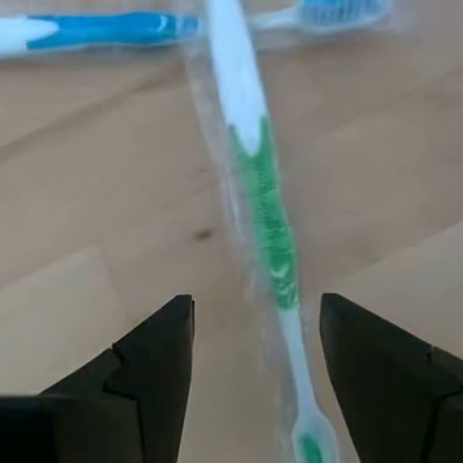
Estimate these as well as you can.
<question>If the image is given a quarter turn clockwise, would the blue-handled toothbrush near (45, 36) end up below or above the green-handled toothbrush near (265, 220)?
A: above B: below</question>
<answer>A</answer>
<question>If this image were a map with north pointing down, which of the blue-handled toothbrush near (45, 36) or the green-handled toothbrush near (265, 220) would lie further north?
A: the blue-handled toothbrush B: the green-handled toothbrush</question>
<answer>B</answer>
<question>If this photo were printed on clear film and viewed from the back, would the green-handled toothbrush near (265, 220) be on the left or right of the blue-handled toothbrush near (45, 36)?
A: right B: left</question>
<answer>B</answer>
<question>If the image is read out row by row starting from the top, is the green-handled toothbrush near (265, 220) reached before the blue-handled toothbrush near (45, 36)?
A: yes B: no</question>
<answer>B</answer>
